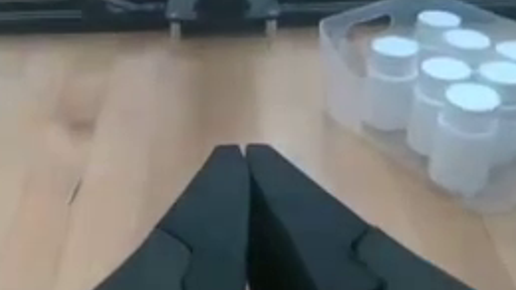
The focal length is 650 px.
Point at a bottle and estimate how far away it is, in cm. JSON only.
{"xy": [443, 70], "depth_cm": 47.9}
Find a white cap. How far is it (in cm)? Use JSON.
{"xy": [505, 76], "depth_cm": 47.0}
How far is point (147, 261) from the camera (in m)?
0.066
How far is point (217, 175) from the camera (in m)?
0.090
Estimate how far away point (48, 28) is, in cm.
74.6
